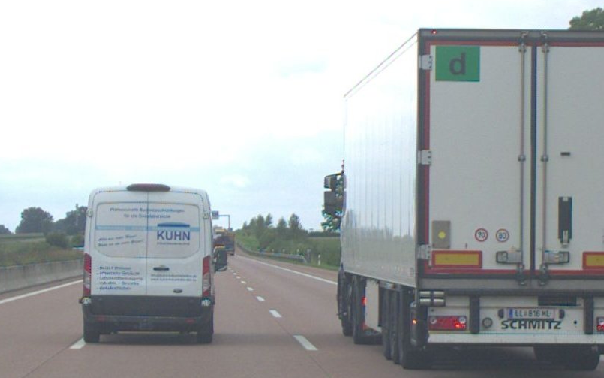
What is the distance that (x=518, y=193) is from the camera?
2773cm

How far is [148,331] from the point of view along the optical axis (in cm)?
3764

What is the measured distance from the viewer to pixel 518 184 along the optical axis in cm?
2773

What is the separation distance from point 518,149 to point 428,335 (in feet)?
16.0

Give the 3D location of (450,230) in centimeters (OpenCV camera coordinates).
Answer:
(159, 44, 2763)

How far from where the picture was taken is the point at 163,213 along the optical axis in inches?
1460

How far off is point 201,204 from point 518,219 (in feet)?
33.1

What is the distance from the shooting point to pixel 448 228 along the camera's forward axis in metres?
27.6

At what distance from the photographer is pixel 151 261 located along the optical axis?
3697 centimetres

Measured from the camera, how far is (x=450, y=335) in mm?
27948

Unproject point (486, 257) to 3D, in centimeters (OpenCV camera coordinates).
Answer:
(198, 73, 2766)

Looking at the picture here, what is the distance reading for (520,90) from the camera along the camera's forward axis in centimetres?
2774

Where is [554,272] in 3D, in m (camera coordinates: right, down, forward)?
(2.69, 0.88, 27.47)

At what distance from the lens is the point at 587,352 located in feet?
102
